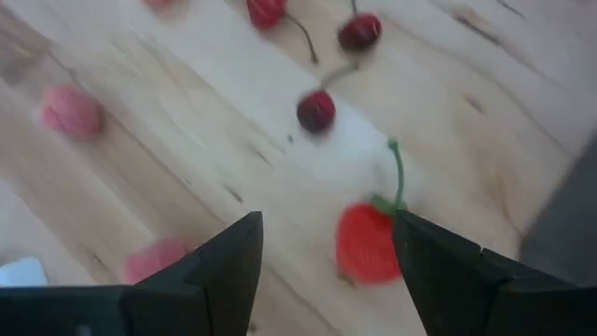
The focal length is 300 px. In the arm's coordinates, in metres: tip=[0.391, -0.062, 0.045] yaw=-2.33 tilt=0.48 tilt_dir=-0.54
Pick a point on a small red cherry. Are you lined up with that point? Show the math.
Small red cherry: at (359, 34)
Where the gripper would land: (331, 214)
Gap right in the picture ≈ 0.017 m
Gap up in the picture ≈ 0.096 m
Picture right, in the arm's axes = (cos(yaw), sin(yaw)) = (cos(-2.33), sin(-2.33)) = (-0.688, -0.725)
Picture up, in the arm's axes = (-sin(yaw), cos(yaw)) = (0.725, -0.688)
Move = gap right * picture right + gap up * picture up = 0.017 * (-0.688, -0.725) + 0.096 * (0.725, -0.688) = (0.058, -0.078) m
Target = tip + move = (0.391, -0.062) + (0.058, -0.078) = (0.449, -0.140) m
Length of the move = sqrt(0.058^2 + (-0.078)^2) = 0.097 m
Lined up (within 0.02 m)? 0.097 >= 0.02, so no
